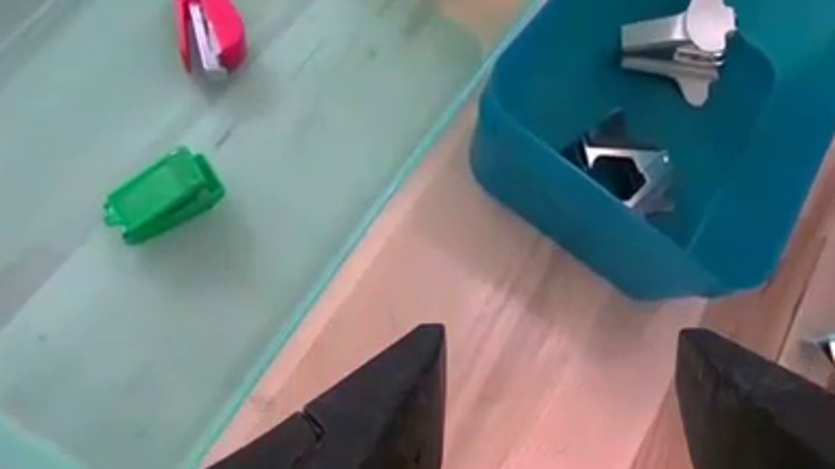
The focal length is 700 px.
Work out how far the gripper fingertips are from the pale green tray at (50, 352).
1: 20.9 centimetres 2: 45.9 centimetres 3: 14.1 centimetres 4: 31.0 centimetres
1: 20.9 centimetres
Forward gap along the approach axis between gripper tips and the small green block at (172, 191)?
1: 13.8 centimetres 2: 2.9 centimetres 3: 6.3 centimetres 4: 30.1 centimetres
1: 13.8 centimetres
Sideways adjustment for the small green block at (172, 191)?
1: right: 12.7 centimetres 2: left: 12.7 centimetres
2: left: 12.7 centimetres
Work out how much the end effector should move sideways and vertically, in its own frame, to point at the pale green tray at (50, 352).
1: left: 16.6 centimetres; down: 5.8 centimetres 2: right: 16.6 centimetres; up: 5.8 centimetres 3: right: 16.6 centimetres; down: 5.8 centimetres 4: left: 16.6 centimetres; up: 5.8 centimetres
1: left: 16.6 centimetres; down: 5.8 centimetres
